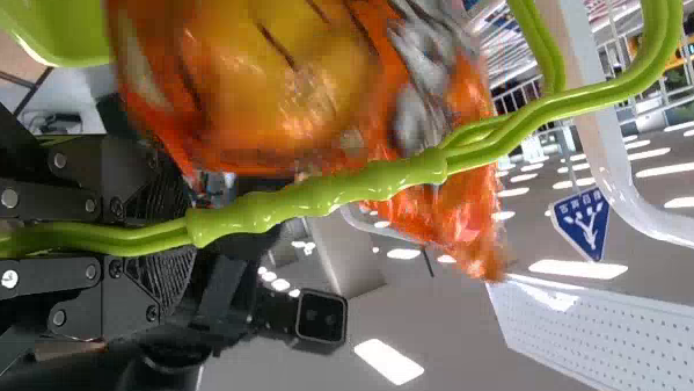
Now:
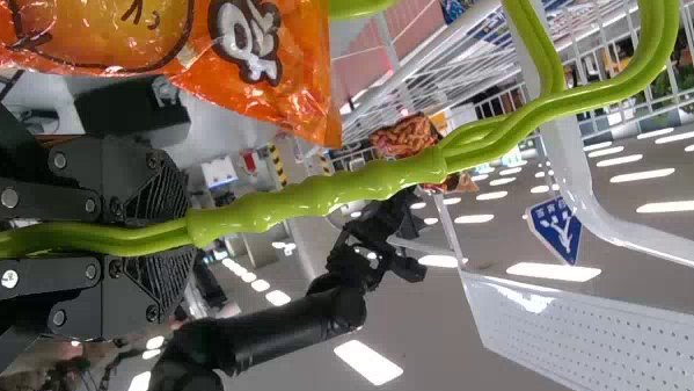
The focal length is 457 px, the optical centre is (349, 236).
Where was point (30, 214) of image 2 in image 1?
on the gripper
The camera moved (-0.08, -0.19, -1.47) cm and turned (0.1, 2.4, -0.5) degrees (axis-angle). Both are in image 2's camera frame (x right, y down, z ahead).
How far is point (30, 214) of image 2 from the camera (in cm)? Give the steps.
Same point in image 1: it moves with the camera, so can't triangulate
Estimated depth ~ 11.8 cm
